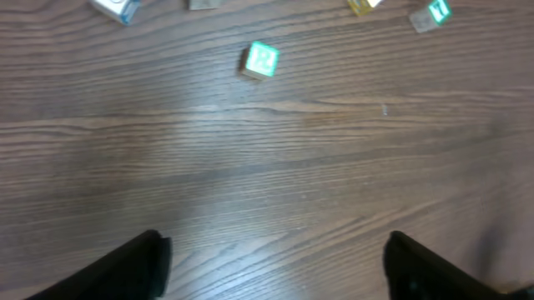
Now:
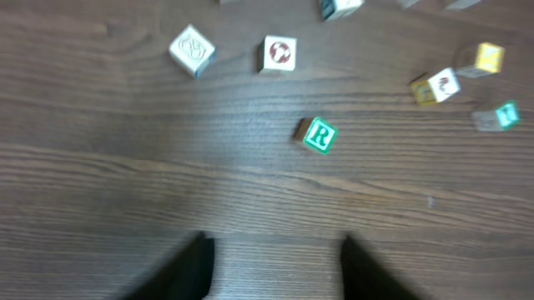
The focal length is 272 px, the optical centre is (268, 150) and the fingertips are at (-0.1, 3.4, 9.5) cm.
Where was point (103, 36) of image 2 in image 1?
out of view
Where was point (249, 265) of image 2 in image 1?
[225, 199]
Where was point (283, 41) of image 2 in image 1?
out of view
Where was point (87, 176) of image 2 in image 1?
[40, 144]
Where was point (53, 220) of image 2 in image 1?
[20, 193]
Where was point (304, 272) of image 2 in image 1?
[278, 195]
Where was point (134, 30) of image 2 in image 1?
out of view
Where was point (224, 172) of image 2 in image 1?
[179, 115]
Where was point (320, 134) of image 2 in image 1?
[261, 58]
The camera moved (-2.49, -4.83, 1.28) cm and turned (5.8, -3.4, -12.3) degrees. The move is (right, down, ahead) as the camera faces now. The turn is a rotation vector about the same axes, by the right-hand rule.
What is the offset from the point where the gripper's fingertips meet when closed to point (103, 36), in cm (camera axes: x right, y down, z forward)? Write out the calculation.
In image 1: out of view, so can't triangulate
Estimated depth: about 25.3 cm
Right of the camera: about -15.6 cm
Down from the camera: about -10.8 cm
From the fingertips = (right, down, depth) - fingertips = (-15.6, -10.8, 25.3) - (-0.1, 3.4, 9.5) = (-15.5, -14.2, 15.8) cm
Between the fingers? no
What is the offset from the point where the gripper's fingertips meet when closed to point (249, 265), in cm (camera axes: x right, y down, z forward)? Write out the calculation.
In image 1: (225, 199)
Lens distortion: small
Corrected for the turn = (225, 199) rotated by (-5.8, 3.4, 12.3) degrees = (228, 218)
Parallax in y = 218 - 265 = -47 px
Pixels from centre = 218 - 150 = 68 px
Depth = (focal length * move down - pixels from centre * move ahead) / parallax = (272 * (-4.83) - 68 * 1.28) / (-47) = (-1313.76 - 87.04) / (-47) = -1400.8 / (-47) = 29.8 cm
Right of the camera = (x - centre x) * depth / focal length = (249 - 268) * 29.8 / 272 = -2.1 cm
Down from the camera = (y - centre y) * depth / focal length = (265 - 150) * 29.8 / 272 = 12.6 cm
From the fingertips = (right, down, depth) - fingertips = (-2.1, 12.6, 29.8) - (-0.1, 3.4, 9.5) = (-2.0, 9.2, 20.3) cm
Between the fingers? no
